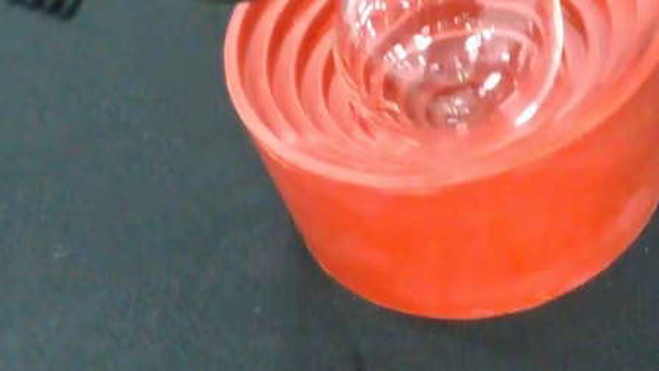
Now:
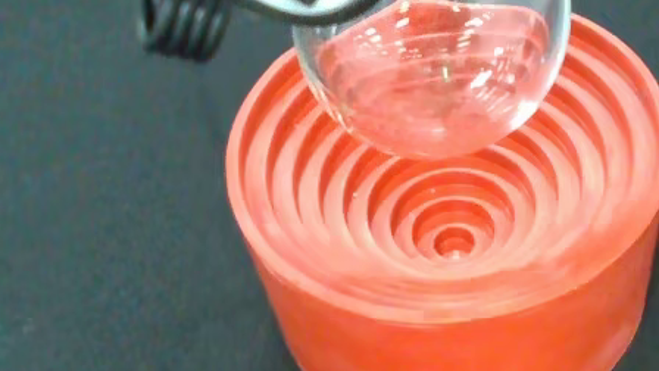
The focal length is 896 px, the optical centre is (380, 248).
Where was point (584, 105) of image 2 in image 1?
out of view
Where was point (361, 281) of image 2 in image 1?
[364, 158]
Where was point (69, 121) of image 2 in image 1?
[86, 59]
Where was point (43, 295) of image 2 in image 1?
[71, 222]
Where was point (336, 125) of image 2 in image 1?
[334, 16]
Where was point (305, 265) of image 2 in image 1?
[306, 145]
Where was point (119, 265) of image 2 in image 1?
[141, 187]
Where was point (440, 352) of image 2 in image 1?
[447, 217]
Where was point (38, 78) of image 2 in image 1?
[54, 22]
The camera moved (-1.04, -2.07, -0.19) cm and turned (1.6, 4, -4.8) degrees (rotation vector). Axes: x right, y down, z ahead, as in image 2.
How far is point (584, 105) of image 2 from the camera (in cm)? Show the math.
Match in image 1: out of view, so can't triangulate
Estimated depth ≈ 20.1 cm
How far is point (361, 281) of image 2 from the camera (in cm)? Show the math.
Match in image 1: (364, 158)
Lens distortion: small
Corrected for the turn = (364, 158) rotated by (-1.6, -4, 4.8) degrees = (308, 179)
Disparity in y = 179 − 281 = -102 px
Pixels from centre = 179 − 248 = -69 px
Depth = (focal length × move down − pixels from centre × move ahead) ÷ disparity = (896 × (-2.07) − (-69) × (-0.19)) ÷ (-102) = (-1854.72 − 13.11) ÷ (-102) = -1867.83 ÷ (-102) = 18.3 cm
